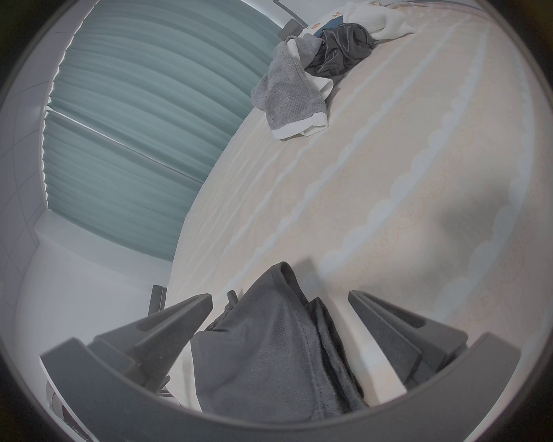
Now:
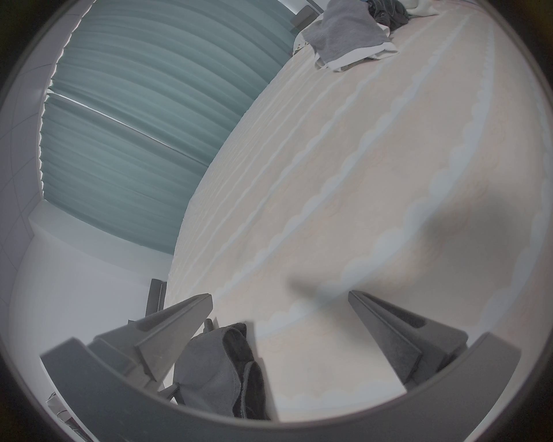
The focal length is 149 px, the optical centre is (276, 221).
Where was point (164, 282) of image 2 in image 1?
[165, 288]
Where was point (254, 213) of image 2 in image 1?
[211, 270]
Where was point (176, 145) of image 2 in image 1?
[172, 163]
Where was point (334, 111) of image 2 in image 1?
[255, 205]
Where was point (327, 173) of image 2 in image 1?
[237, 267]
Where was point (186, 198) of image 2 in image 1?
[183, 211]
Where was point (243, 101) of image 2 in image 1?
[232, 120]
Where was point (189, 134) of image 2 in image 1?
[184, 153]
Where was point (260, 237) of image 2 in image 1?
[212, 290]
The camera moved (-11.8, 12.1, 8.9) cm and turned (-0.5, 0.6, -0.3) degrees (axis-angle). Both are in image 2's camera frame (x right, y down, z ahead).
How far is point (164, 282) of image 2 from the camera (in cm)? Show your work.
In image 1: (165, 288)
Lens distortion: too large to triangulate
Depth ≈ 176.8 cm
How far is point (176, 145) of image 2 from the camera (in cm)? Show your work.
In image 1: (172, 163)
Lens distortion: too large to triangulate
Depth ≈ 117.7 cm
